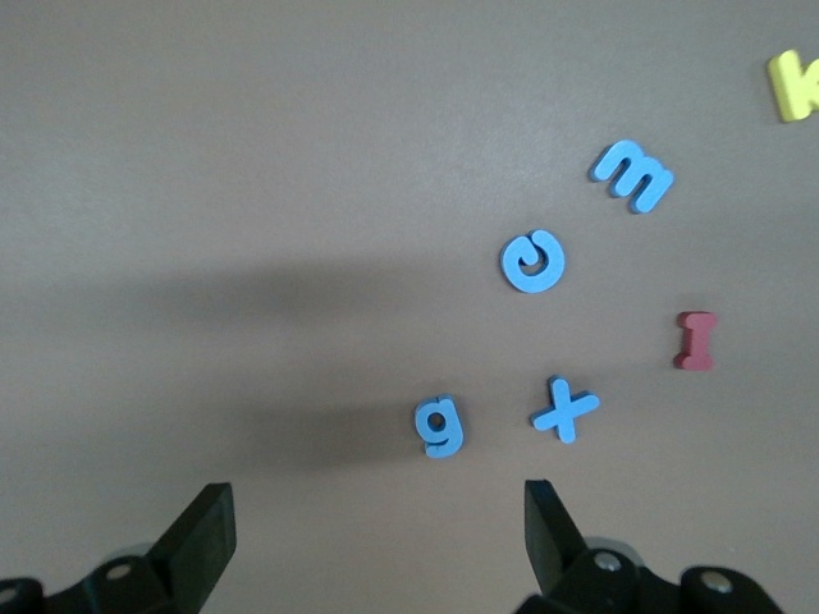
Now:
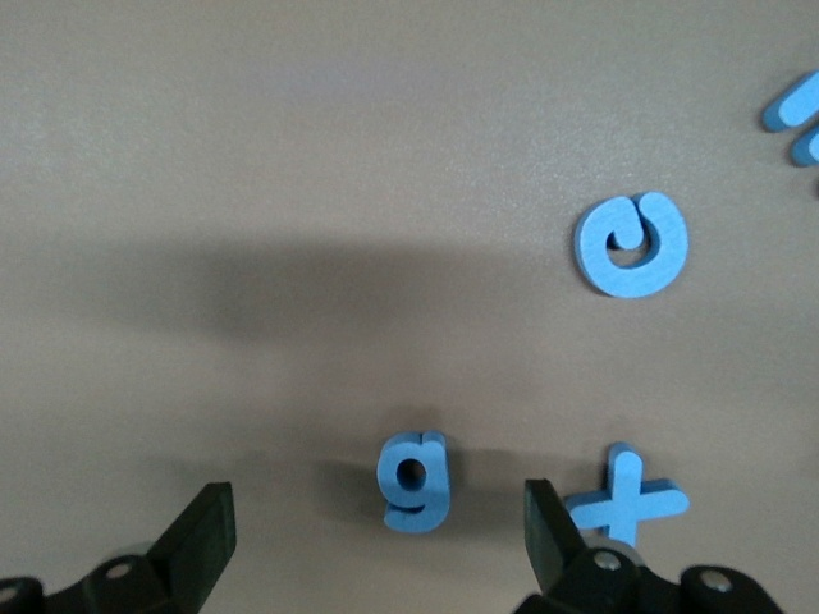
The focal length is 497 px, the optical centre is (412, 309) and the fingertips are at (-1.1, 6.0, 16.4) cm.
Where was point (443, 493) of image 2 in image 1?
[458, 429]
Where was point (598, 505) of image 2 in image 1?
[549, 414]
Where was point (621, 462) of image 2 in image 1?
[556, 386]
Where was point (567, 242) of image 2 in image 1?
[497, 266]
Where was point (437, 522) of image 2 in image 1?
[457, 447]
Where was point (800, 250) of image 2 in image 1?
[627, 243]
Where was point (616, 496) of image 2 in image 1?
[557, 407]
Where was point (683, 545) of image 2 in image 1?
[603, 425]
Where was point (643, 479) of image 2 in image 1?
[570, 393]
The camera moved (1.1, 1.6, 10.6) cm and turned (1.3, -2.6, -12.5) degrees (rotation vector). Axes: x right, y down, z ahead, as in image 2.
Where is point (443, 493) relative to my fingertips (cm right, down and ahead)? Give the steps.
In image 1: (458, 429)
Lens distortion: small
Without the rotation = (458, 429) rotated by (-1.3, 2.6, 12.5) degrees = (452, 451)
Parallax in y = 451 − 493 = -42 px
Pixels from centre = 451 − 309 = 142 px
Depth = (focal length × move down − pixels from centre × move ahead) ÷ parallax = (497 × 1.6 − 142 × 10.6) ÷ (-42) = (795.2 − 1505.2) ÷ (-42) = -710 ÷ (-42) = 16.9 cm
Right of the camera = (x − centre x) × depth ÷ focal length = (443 − 412) × 16.9 ÷ 497 = 1.1 cm
Down from the camera = (y − centre y) × depth ÷ focal length = (493 − 309) × 16.9 ÷ 497 = 6.3 cm
Offset = (right, down, depth) − fingertips = (1.1, 6.3, 16.9) − (-1.1, 6.0, 16.4) = (2.2, 0.3, 0.5) cm
Between the fingers? maybe
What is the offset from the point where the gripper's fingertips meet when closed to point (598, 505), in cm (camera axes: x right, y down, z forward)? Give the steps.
In image 1: (549, 414)
Lens distortion: small
Without the rotation = (549, 414) rotated by (-1.3, 2.6, 12.5) degrees = (546, 457)
Parallax in x = 546 − 598 = -52 px
Pixels from centre = 546 − 412 = 134 px
Depth = (focal length × move right − pixels from centre × move ahead) ÷ parallax = (497 × 1.1 − 134 × 10.6) ÷ (-52) = (546.7 − 1420.4) ÷ (-52) = -873.7 ÷ (-52) = 16.8 cm
Right of the camera = (x − centre x) × depth ÷ focal length = (598 − 412) × 16.8 ÷ 497 = 6.3 cm
Down from the camera = (y − centre y) × depth ÷ focal length = (505 − 309) × 16.8 ÷ 497 = 6.6 cm
Offset = (right, down, depth) − fingertips = (6.3, 6.6, 16.8) − (-1.1, 6.0, 16.4) = (7.4, 0.6, 0.4) cm
Between the fingers? no
